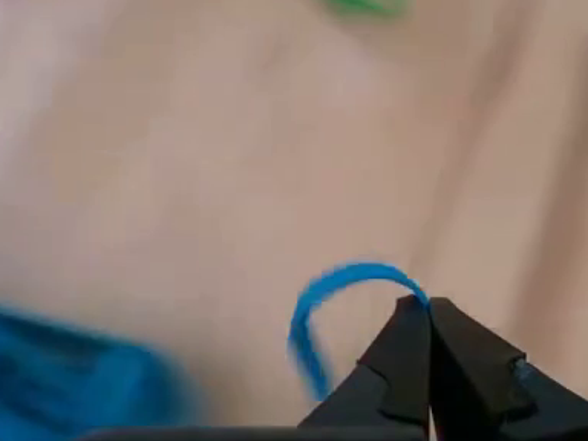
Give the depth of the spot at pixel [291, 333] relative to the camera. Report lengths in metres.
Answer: 0.213m
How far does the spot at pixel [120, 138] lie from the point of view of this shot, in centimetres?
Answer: 24.2cm
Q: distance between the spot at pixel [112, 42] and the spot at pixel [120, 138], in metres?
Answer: 0.052m
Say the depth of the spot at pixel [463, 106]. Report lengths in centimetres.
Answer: 23.8cm
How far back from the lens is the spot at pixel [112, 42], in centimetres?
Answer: 25.8cm
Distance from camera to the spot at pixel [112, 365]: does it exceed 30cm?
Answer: Nope
